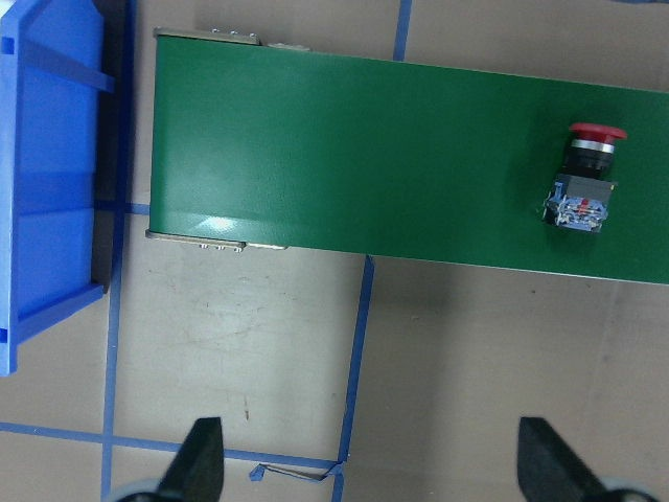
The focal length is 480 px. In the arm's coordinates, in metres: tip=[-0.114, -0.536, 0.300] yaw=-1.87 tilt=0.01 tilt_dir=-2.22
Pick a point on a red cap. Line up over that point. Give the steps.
Red cap: pixel (598, 133)
Going straight down, the gripper lands at: (349, 276)
Error right in the image ≈ 0.185 m
Error up in the image ≈ 0.119 m
Image right, in the arm's axes = (cos(yaw), sin(yaw)) = (cos(-1.87), sin(-1.87)) = (-0.295, -0.956)
Image up, in the arm's axes = (-sin(yaw), cos(yaw)) = (0.956, -0.295)
Move = error right × image right + error up × image up = 0.185 × (-0.295, -0.956) + 0.119 × (0.956, -0.295) = (0.059, -0.212) m
New position = tip + move = (-0.114, -0.536) + (0.059, -0.212) = (-0.055, -0.748) m
Length of the move = √(0.059² + (-0.212)²) = 0.220 m
Already lined up (within 0.02 m)? 0.220 ≥ 0.02, so no
